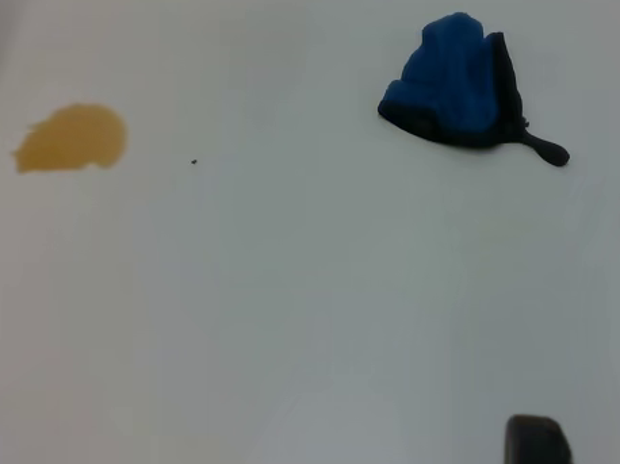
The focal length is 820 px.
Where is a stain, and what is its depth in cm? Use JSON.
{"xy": [73, 140], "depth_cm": 61.0}
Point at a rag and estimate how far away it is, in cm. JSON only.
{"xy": [454, 84], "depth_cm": 59.9}
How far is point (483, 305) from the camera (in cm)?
52.4
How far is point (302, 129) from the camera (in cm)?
61.0
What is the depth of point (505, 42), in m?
0.652
